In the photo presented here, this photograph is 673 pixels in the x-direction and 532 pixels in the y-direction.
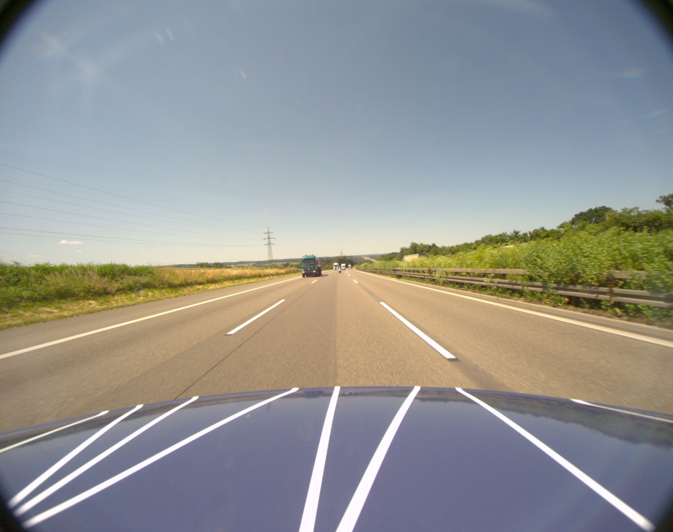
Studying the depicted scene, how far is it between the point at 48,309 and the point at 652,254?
20.8 meters

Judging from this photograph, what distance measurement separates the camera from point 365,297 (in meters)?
12.1

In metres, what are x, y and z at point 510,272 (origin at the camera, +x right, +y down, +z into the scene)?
(6.77, 0.16, 9.28)

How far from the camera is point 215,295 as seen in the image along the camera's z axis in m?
16.1

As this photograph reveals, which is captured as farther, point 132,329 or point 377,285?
point 377,285

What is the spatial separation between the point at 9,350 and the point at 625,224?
149 ft

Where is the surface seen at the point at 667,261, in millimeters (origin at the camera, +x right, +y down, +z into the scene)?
(6838, -140, 4895)

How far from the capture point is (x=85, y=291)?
510 inches

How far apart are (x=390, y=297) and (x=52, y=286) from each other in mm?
16716

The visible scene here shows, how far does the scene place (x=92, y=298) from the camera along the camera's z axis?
13.1 m

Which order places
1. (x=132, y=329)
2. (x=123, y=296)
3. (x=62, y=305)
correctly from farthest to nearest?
(x=123, y=296)
(x=62, y=305)
(x=132, y=329)

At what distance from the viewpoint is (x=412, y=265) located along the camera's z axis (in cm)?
2199

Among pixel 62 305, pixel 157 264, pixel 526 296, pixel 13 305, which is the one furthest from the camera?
pixel 157 264

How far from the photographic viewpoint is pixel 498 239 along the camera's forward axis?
48.6 metres

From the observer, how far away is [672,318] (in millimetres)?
4605

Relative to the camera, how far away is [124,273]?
17077 millimetres

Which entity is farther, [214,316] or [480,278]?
[480,278]

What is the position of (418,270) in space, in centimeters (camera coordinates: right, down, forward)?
(678, 14, 1977)

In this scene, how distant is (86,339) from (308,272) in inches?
1274

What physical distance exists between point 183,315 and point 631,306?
13.2 metres

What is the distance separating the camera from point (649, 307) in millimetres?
4963

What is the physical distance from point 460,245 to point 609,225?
114 ft

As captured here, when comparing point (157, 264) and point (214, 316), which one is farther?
point (157, 264)
